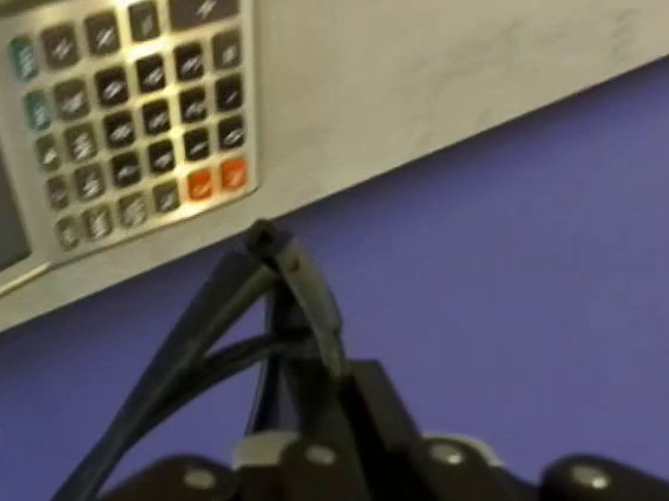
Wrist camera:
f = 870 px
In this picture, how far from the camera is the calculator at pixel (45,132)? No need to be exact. Looks like 0.28 m.
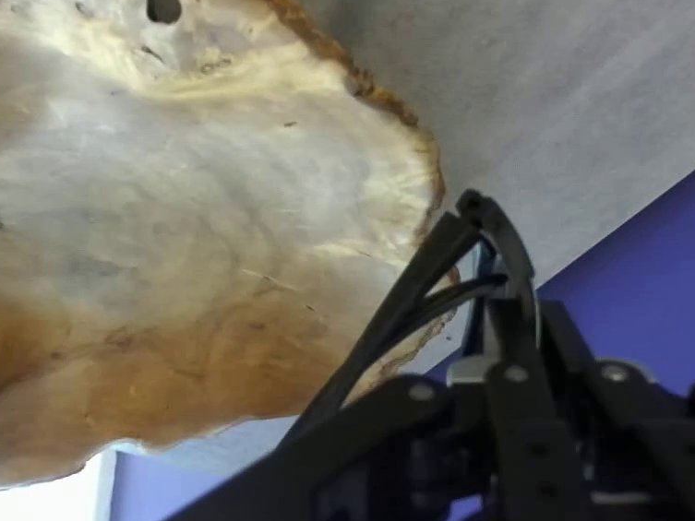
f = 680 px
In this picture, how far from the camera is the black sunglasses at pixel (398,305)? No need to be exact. Looks like 0.18 m.
